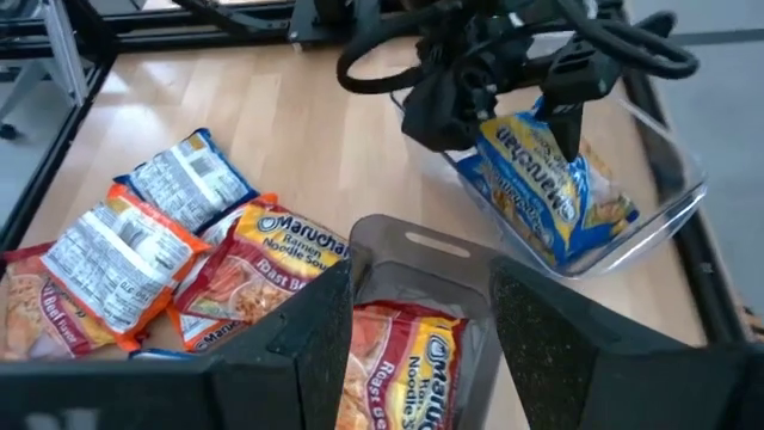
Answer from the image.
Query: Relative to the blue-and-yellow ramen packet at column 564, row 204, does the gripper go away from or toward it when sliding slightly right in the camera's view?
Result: toward
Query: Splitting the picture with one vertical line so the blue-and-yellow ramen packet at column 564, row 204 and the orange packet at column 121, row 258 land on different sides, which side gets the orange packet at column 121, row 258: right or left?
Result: left
